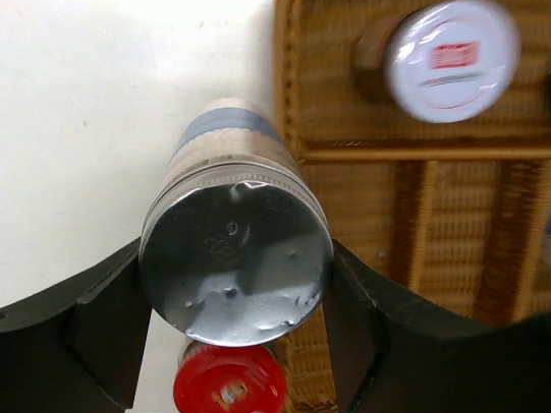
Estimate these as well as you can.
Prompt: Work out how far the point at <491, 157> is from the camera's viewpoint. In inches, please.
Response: Roughly 10.8 inches.

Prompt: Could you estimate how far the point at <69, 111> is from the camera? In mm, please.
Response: Roughly 295 millimetres.

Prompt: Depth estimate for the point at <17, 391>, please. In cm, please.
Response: It's about 6.2 centimetres away.

